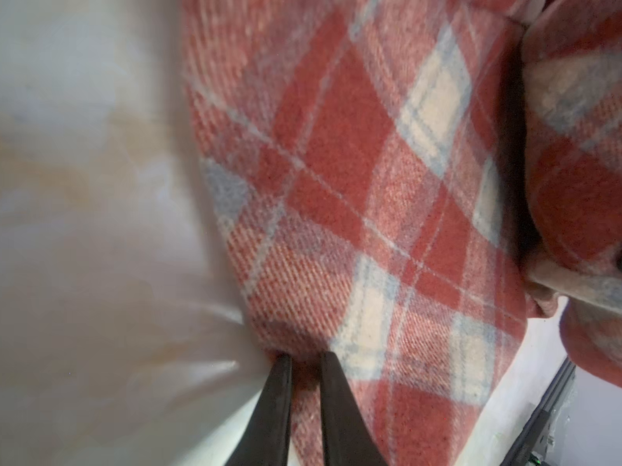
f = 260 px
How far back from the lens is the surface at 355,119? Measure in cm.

8.3 centimeters

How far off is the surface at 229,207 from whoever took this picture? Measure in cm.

6.9 centimeters

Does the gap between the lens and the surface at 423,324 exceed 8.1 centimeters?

Yes

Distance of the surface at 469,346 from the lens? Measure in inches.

6.2 inches

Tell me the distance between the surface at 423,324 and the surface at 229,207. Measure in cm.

11.1 centimeters

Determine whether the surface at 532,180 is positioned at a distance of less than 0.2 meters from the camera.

Yes

